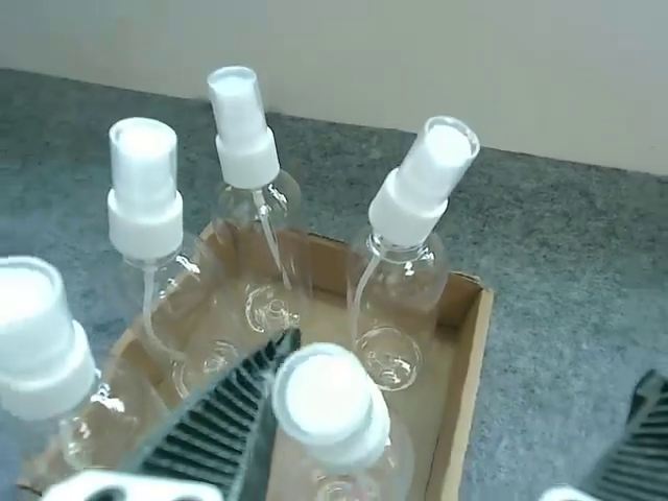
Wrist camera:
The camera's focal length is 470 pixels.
- Report the depth value at the point at (x=506, y=72).
A: 6.4cm
B: 18.9cm
C: 32.5cm
D: 11.0cm
- C
- Report the depth value at the point at (x=352, y=22).
A: 113.2cm
B: 17.8cm
C: 61.1cm
D: 32.9cm
- D
- Report the depth value at the point at (x=493, y=114).
A: 35.0cm
B: 55.7cm
C: 13.8cm
D: 22.0cm
- A
- Report the depth value at the point at (x=96, y=190).
A: 60.7cm
B: 110.6cm
C: 18.2cm
D: 33.3cm
- D
- Report the depth value at the point at (x=609, y=60).
A: 59.9cm
B: 30.2cm
C: 119.0cm
- B
- Report the depth value at the point at (x=284, y=317).
A: 25.7cm
B: 17.5cm
C: 37.8cm
- A
- the depth at the point at (x=7, y=355)?
A: 2.4cm
B: 10.1cm
C: 4.9cm
D: 1.2cm
- B
